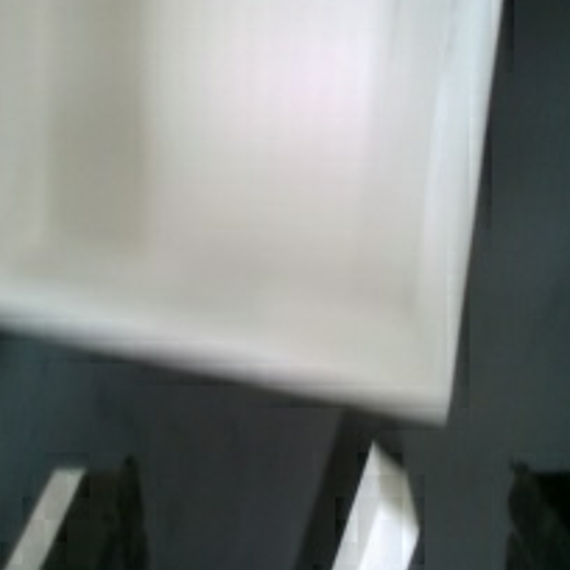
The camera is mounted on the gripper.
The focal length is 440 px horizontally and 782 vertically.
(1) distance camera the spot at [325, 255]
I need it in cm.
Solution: around 22.7 centimeters
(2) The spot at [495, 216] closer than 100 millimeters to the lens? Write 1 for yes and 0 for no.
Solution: 0
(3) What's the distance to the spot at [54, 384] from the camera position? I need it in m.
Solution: around 0.242 meters
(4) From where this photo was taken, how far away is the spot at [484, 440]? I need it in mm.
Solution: around 235 millimeters
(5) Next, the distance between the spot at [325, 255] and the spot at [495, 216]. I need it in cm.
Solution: around 8.5 centimeters
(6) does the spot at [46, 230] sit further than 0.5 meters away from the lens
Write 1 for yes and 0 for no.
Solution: 0
